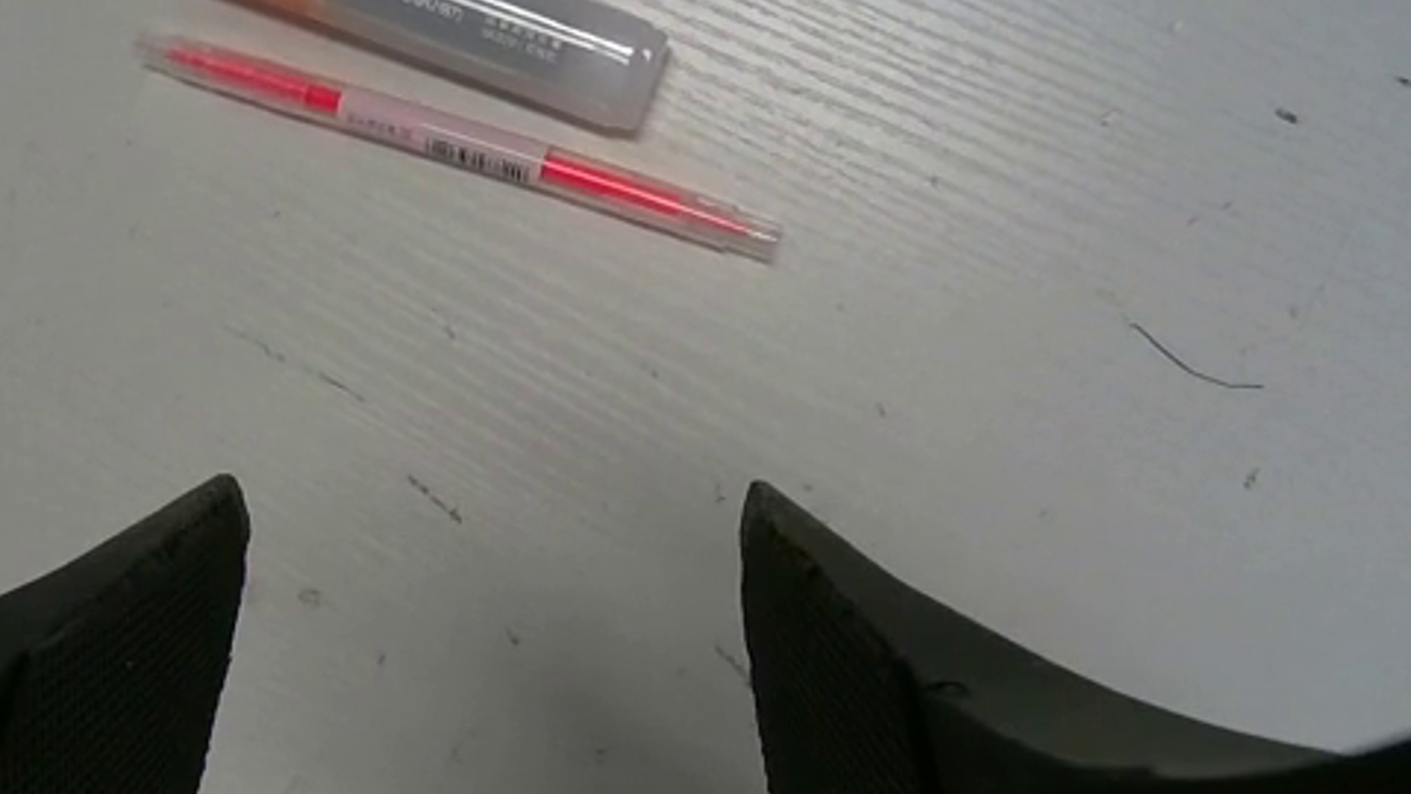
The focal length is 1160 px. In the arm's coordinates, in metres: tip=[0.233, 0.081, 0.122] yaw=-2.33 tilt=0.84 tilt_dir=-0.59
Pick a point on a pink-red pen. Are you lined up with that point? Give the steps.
Pink-red pen: pixel (454, 148)
Spot straight below the gripper: (602, 420)
Offset right in the picture ≈ -0.032 m
Offset up in the picture ≈ 0.060 m
Picture right, in the arm's axes = (cos(yaw), sin(yaw)) = (cos(-2.33), sin(-2.33)) = (-0.688, -0.725)
Picture up, in the arm's axes = (-sin(yaw), cos(yaw)) = (0.725, -0.688)
Move = offset right × picture right + offset up × picture up = -0.032 × (-0.688, -0.725) + 0.060 × (0.725, -0.688) = (0.066, -0.018) m
Goal = tip + move = (0.233, 0.081) + (0.066, -0.018) = (0.299, 0.063) m
Distance to move = √(0.066² + (-0.018)²) = 0.068 m
Lined up (within 0.02 m)? 0.068 ≥ 0.02, so no
